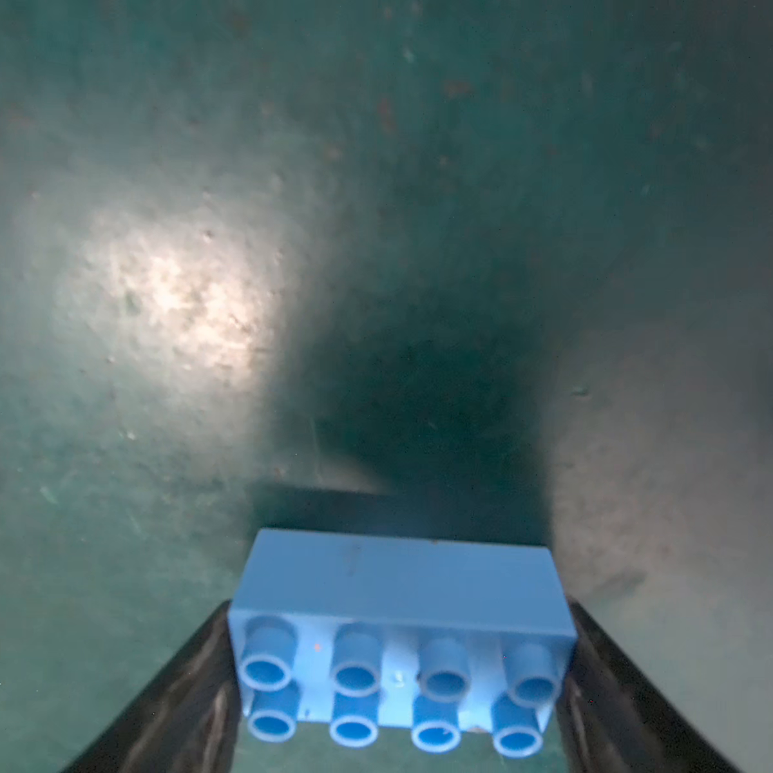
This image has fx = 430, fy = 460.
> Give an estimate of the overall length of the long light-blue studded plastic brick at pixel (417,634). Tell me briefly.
Around 6.2 centimeters, longest side.
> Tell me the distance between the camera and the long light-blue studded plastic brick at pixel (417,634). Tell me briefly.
Looks like 7.7 centimeters.
